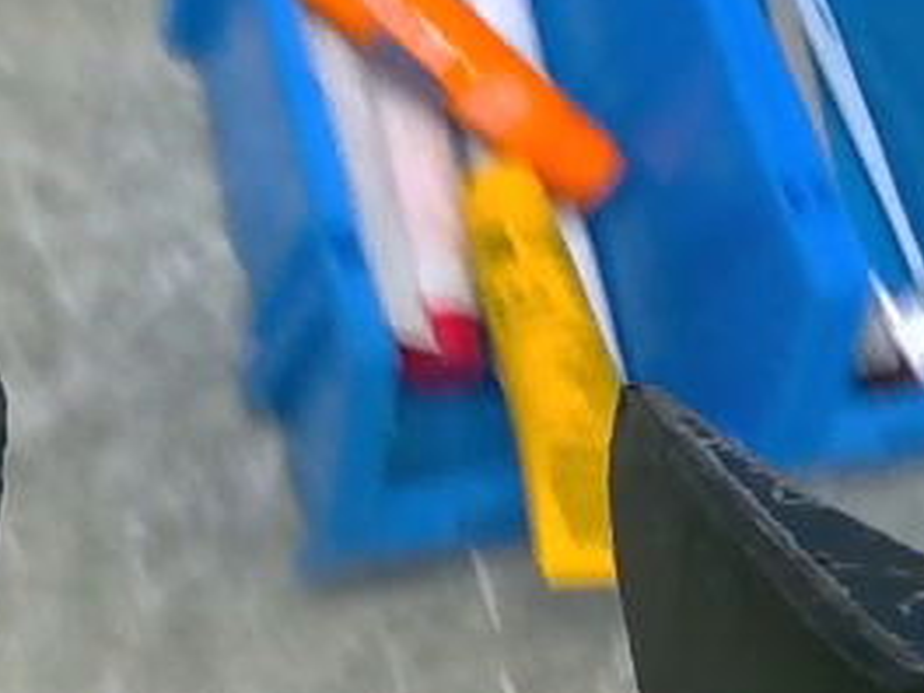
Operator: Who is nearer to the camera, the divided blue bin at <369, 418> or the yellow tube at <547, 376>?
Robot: In the depth comparison of the divided blue bin at <369, 418> and the yellow tube at <547, 376>, the closer one is the divided blue bin.
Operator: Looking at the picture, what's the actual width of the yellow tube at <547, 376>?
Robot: Side to side, the width of the yellow tube at <547, 376> is about 1.4 inches.
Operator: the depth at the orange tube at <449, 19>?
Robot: The distance from the camera to the orange tube at <449, 19> is 17.9 inches.
